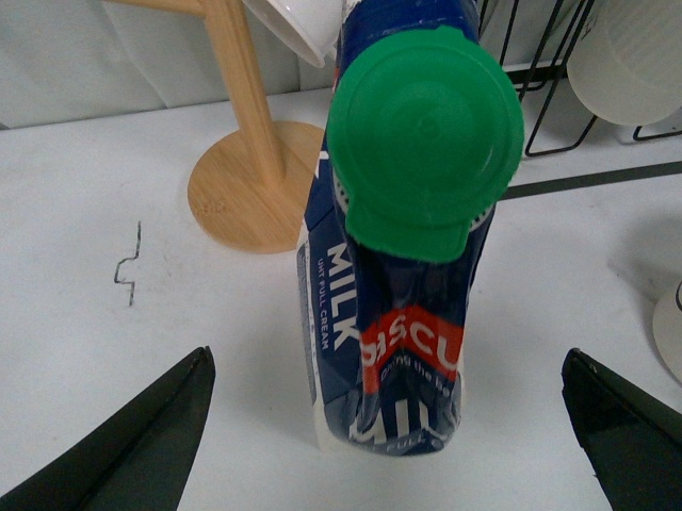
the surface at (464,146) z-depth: 5.8 cm
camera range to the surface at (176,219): 31.8 cm
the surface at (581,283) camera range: 27.0 cm
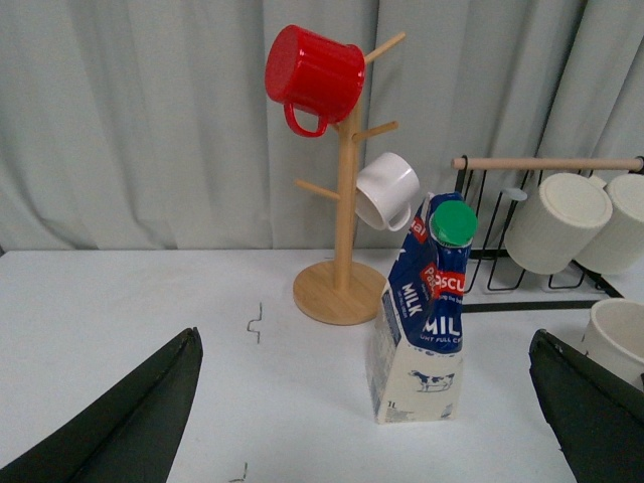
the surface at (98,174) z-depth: 51.1 cm
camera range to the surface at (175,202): 54.3 cm
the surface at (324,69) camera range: 33.3 cm
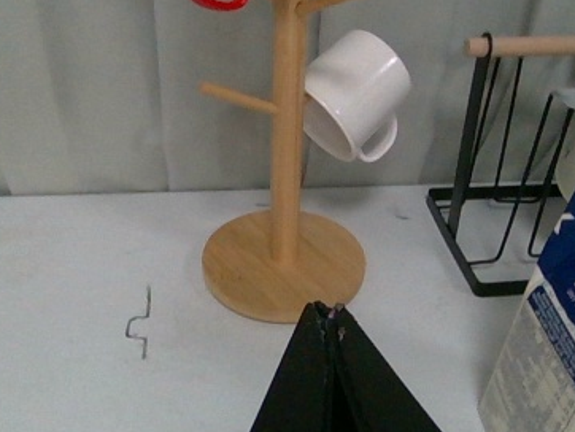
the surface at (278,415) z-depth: 7.5 cm
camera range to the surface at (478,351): 44.0 cm
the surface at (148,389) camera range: 40.3 cm
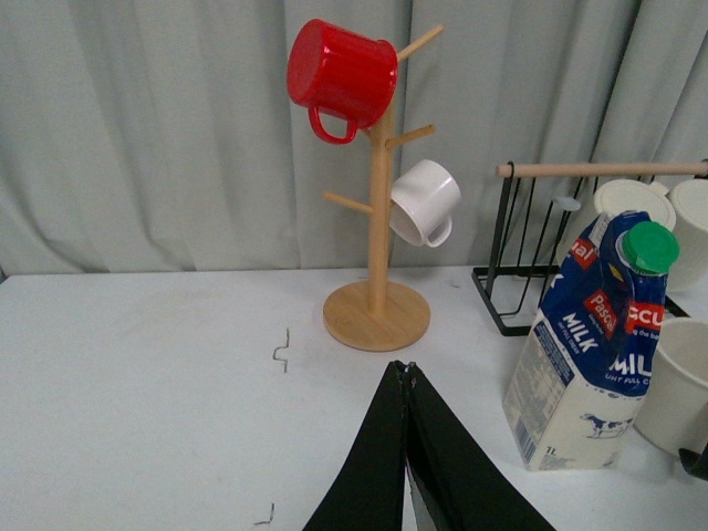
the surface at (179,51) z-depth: 42.3 cm
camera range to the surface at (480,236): 58.9 cm
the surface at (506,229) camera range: 54.5 cm
